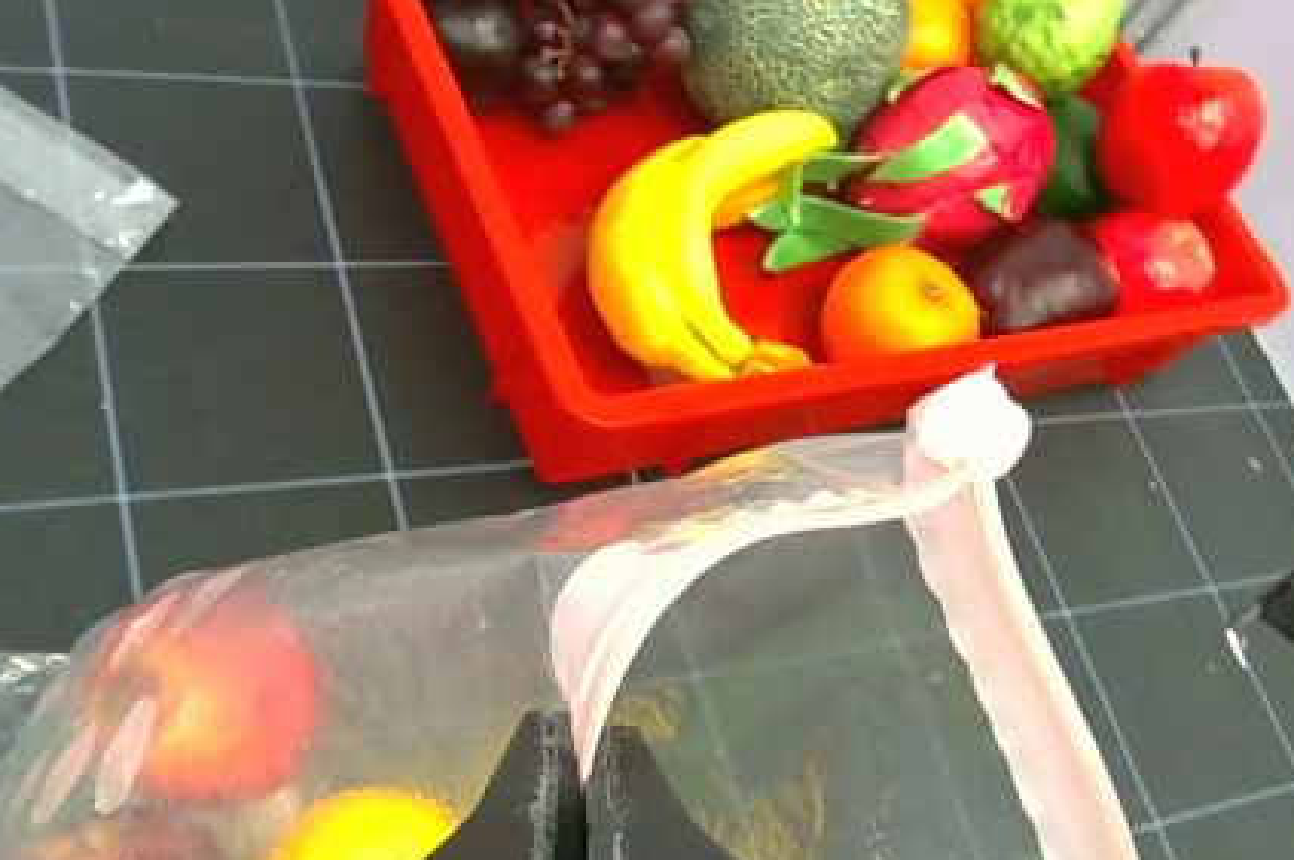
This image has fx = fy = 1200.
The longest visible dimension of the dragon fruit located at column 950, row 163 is 0.152 metres.
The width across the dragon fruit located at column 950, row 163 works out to 0.074 metres.
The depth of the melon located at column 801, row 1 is 0.547 metres.
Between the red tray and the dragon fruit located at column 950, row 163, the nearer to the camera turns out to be the red tray.
